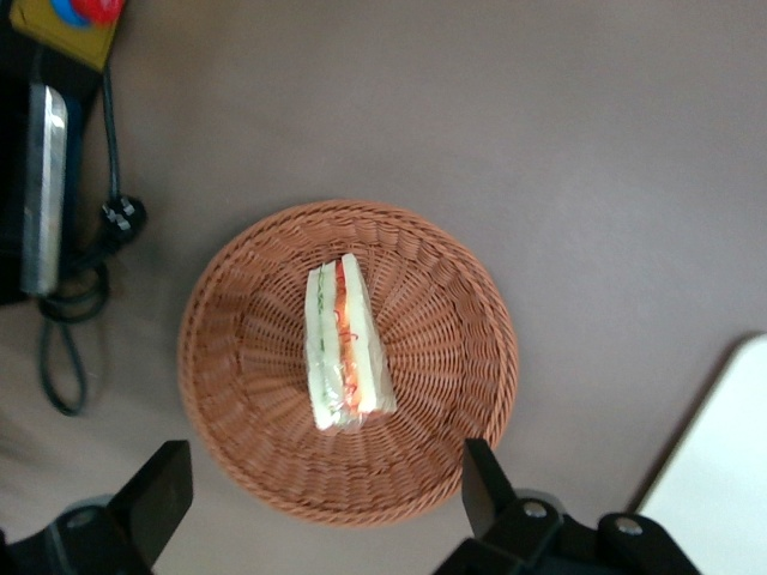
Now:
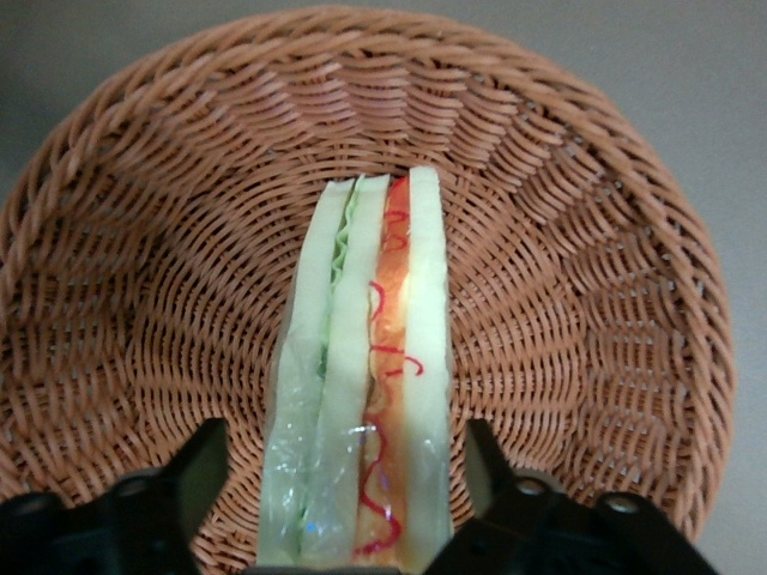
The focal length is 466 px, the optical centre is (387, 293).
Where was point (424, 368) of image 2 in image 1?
[358, 336]
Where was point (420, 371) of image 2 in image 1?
[357, 338]
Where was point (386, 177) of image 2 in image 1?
[334, 262]
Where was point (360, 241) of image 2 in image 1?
[327, 294]
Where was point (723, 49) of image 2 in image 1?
[475, 153]
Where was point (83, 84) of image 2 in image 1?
[190, 255]
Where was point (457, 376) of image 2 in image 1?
[397, 341]
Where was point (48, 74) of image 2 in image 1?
[174, 255]
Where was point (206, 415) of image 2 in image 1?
[285, 392]
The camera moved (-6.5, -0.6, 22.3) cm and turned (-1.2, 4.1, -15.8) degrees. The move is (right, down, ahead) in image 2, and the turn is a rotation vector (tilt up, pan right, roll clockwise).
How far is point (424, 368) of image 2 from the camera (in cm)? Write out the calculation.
Same point in image 1: (358, 336)
Lens distortion: small
With the camera's turn undone = (358, 336) rotated by (1.2, -4.1, 15.8) degrees = (315, 312)
Shift in x = 315 - 424 = -109 px
Pixels from centre = 315 - 387 = -72 px
Depth = (focal length * move right - pixels from centre * move ahead) / shift = (466 * (-6.5) - (-72) * 22.3) / (-109) = (-3029 - (-1605.6)) / (-109) = -1423.4 / (-109) = 13.1 cm
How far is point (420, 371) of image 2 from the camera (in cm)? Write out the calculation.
Same point in image 1: (357, 338)
Lens distortion: small
With the camera's turn undone = (357, 338) rotated by (1.2, -4.1, 15.8) degrees = (314, 314)
Shift in x = 314 - 420 = -106 px
Pixels from centre = 314 - 387 = -73 px
Depth = (focal length * move right - pixels from centre * move ahead) / shift = (466 * (-6.5) - (-73) * 22.3) / (-106) = (-3029 - (-1627.9)) / (-106) = -1401.1 / (-106) = 13.2 cm
